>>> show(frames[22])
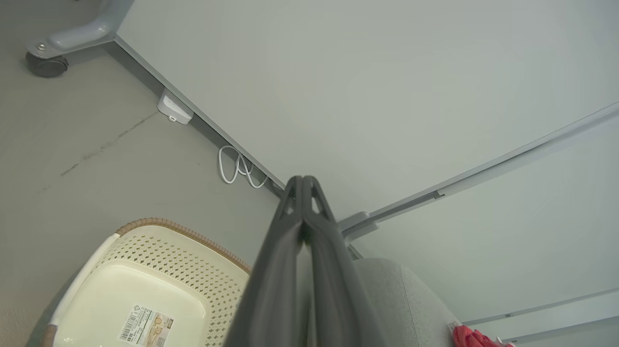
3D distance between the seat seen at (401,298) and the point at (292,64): 0.631 metres.
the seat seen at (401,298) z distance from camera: 0.553 metres.
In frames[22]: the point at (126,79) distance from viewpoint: 0.629 metres.
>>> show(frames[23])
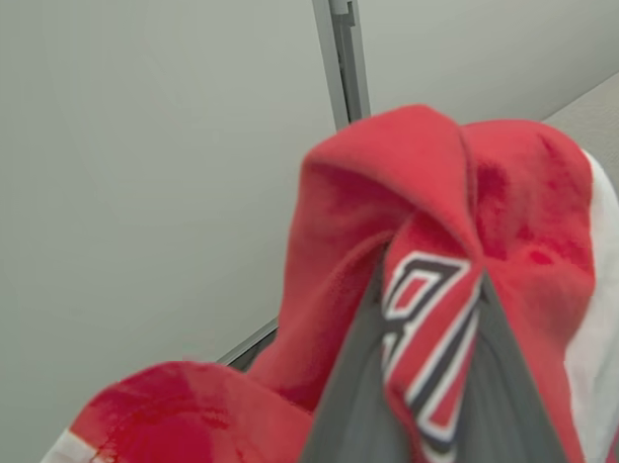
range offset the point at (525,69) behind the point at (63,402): 0.275 metres.
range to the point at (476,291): 0.072 metres.
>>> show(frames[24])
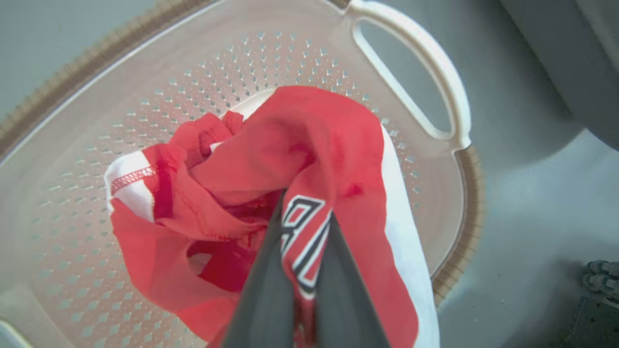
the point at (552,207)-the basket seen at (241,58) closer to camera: The basket seen at (241,58).
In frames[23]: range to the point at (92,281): 0.640 metres.
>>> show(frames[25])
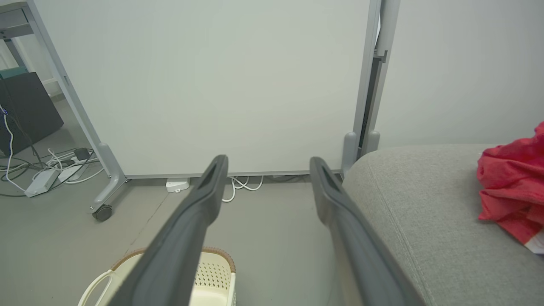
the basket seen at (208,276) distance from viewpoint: 0.516 metres.
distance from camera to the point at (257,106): 0.695 metres.
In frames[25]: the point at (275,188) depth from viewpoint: 0.868 metres.
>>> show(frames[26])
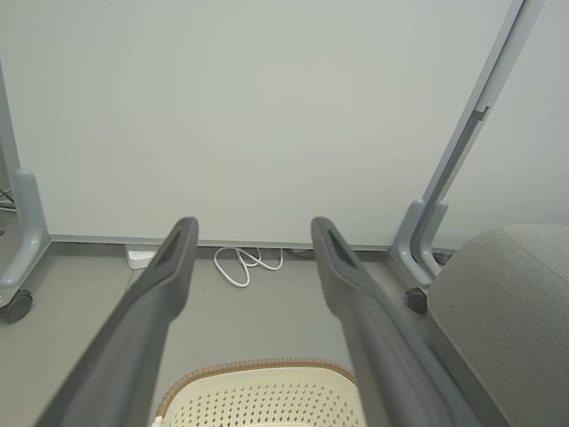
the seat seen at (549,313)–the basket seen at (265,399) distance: 0.436 metres.
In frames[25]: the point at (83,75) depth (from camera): 0.669 metres.
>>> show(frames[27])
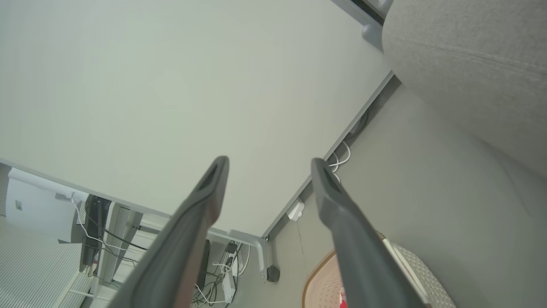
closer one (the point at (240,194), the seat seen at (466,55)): The seat seen at (466,55).
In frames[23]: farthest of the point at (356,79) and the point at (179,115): The point at (356,79).
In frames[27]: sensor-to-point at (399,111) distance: 0.679 metres.
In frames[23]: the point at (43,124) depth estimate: 0.540 metres.
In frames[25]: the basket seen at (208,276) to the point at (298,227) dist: 0.317 metres.
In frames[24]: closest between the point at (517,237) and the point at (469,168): The point at (469,168).
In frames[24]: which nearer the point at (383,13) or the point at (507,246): The point at (383,13).
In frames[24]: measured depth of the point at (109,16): 0.261 metres.
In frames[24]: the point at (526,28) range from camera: 0.291 metres.
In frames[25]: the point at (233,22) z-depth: 0.568 metres.
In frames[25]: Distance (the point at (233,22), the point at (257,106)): 0.251 metres.
